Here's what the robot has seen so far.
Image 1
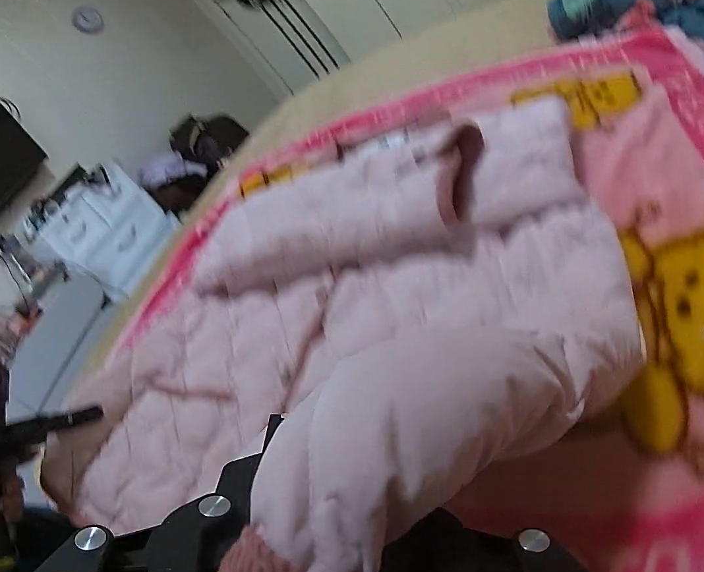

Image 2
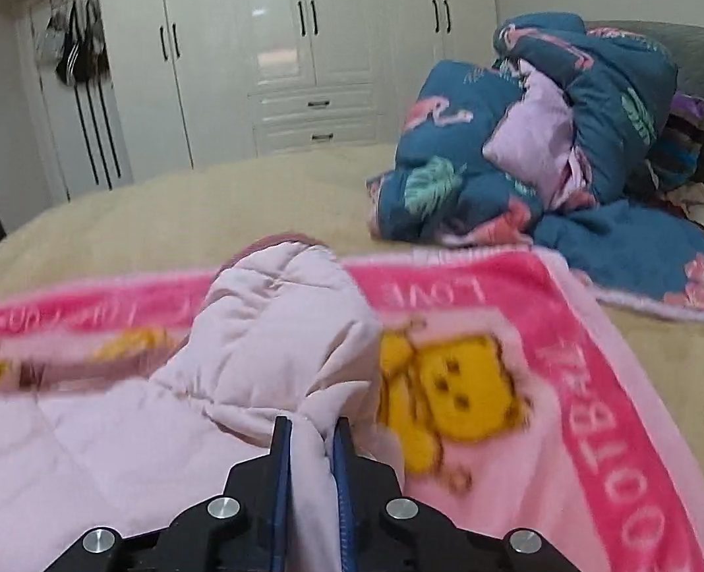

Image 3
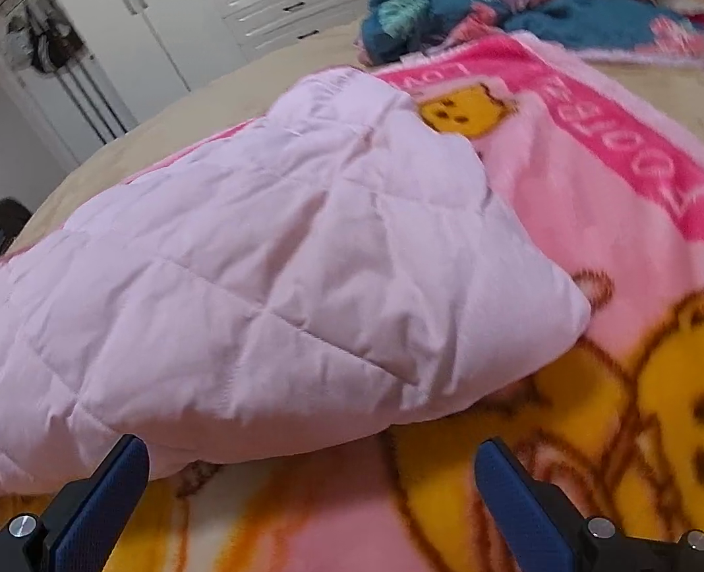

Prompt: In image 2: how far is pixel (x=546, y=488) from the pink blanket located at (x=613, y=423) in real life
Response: 0.10 m

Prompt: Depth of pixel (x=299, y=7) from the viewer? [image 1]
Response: 2.70 m

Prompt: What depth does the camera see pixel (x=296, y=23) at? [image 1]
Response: 2.81 m

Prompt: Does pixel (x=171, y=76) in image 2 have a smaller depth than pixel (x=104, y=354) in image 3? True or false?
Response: False

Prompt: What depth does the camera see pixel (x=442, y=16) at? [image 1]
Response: 2.14 m

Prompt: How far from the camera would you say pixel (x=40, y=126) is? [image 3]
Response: 2.38 m

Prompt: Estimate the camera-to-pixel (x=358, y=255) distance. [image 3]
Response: 0.15 m

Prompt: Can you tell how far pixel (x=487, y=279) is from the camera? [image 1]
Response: 0.29 m

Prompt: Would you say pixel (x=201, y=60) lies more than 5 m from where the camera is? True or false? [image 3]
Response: False

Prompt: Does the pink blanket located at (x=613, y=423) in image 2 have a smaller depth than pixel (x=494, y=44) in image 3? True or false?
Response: True

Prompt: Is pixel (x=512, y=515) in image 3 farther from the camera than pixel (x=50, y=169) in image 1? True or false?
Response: False

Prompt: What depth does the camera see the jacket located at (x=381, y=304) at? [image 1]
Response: 0.33 m

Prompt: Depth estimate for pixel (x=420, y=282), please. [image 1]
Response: 0.33 m

